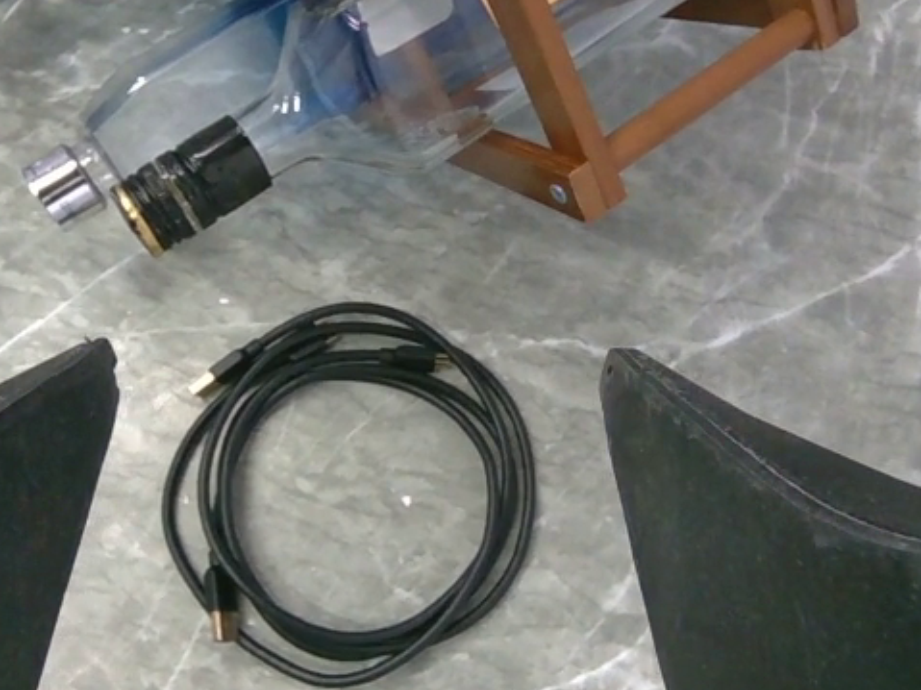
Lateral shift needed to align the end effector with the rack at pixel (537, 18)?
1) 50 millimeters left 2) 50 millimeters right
2) 50 millimeters right
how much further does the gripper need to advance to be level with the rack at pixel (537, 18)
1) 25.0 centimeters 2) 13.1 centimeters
2) 13.1 centimeters
